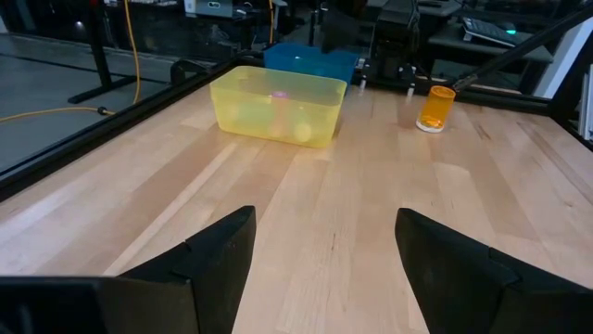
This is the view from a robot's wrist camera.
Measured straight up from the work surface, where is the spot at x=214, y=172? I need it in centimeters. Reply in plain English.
It's 0.0 centimeters up.

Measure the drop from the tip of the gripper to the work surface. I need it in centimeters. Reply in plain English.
The tips are 14.3 centimeters up.

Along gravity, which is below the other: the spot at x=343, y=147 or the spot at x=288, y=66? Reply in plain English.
It's the spot at x=343, y=147.

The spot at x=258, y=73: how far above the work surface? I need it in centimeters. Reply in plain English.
Its height is 6.5 centimeters.

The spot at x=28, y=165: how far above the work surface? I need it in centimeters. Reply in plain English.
Its height is 1.7 centimeters.

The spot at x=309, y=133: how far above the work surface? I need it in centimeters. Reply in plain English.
It's 2.5 centimeters up.

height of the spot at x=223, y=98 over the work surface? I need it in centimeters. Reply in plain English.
It's 5.8 centimeters up.

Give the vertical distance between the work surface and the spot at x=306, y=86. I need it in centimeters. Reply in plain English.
Its height is 5.4 centimeters.

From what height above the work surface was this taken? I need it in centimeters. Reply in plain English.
It's 21.8 centimeters up.

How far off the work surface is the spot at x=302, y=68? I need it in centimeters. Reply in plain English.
Its height is 5.7 centimeters.

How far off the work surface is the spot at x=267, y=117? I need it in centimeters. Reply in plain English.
Its height is 4.0 centimeters.

